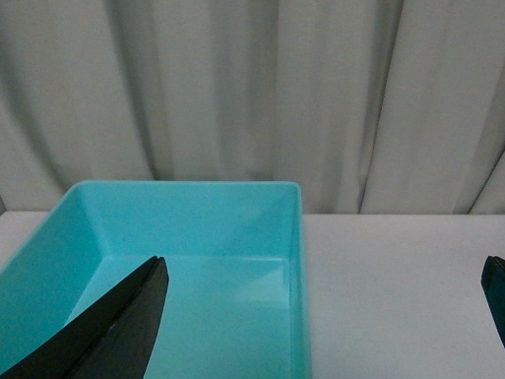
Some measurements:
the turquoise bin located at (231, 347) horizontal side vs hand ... left
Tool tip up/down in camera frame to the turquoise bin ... down
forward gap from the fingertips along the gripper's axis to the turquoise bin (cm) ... 15.8
